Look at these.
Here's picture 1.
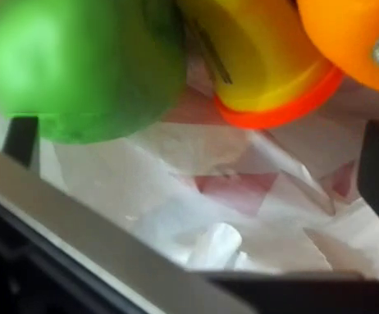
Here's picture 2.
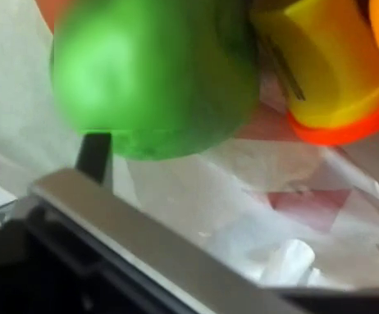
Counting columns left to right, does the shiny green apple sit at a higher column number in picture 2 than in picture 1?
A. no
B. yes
B
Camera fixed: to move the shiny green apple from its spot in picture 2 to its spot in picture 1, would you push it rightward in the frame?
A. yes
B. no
B
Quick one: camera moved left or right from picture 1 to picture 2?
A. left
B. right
A
